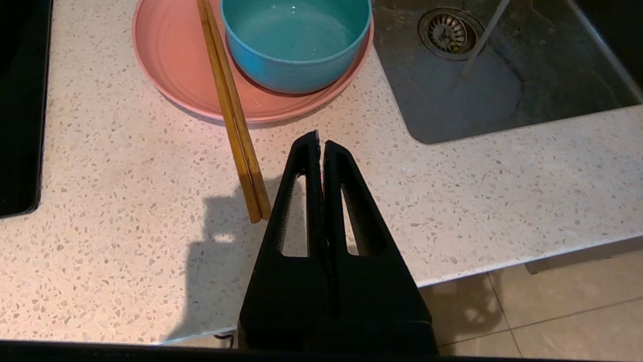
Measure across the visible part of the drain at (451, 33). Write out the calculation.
Real span: about 9.6 cm
Edge pixels: (422, 17), (474, 45)
Span in pixels = sqrt((474 - 422)^2 + (45 - 17)^2) = 59 px
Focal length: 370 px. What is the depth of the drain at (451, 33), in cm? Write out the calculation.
Distance = focal length * real span / span in pixels = 370 * 9.6 / 59 = 60.2 cm
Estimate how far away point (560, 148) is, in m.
0.29
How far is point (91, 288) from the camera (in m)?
0.25
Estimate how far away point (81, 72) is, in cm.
31.5
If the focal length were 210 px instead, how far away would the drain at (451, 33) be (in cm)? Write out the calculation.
Distance = focal length * real span / span in pixels = 210 * 9.6 / 59 = 34.2 cm
